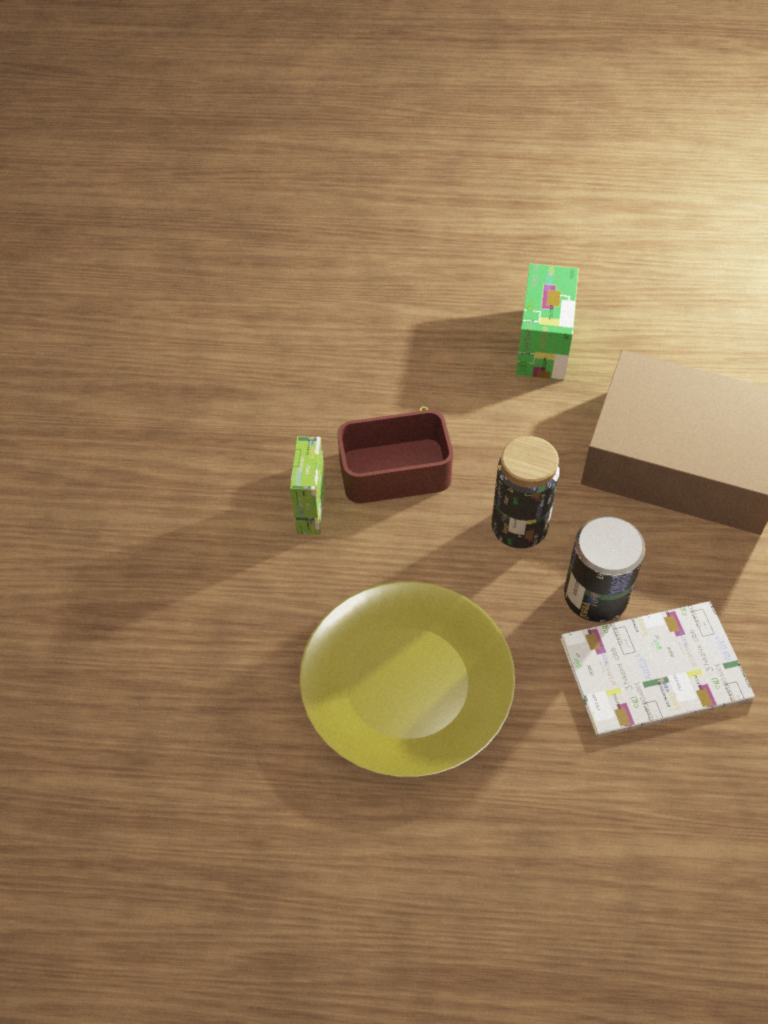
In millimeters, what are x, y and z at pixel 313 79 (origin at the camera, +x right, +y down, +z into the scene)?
(-117, -716, 1826)

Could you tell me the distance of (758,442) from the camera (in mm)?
1284

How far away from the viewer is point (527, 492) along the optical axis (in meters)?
1.199

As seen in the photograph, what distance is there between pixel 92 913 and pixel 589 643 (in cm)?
58.2

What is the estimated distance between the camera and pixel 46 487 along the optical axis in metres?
1.358

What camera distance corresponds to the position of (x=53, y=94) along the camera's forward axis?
1813 millimetres

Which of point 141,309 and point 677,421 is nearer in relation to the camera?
point 677,421

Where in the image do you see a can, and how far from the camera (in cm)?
(603, 568), 115.2 cm

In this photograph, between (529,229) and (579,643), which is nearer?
(579,643)

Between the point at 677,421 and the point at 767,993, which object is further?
the point at 677,421

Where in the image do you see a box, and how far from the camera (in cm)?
[308, 485], 123.8 cm

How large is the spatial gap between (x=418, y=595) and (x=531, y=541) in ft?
0.493

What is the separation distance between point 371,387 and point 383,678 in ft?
1.381

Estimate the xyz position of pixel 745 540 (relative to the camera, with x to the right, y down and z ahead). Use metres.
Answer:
(0.426, 0.034, 1.299)

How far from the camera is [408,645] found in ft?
4.010

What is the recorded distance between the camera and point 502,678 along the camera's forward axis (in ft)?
3.877

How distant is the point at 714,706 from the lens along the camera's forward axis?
1170 millimetres

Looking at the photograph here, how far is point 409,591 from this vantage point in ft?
4.080

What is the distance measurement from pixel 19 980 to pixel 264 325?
86.0cm
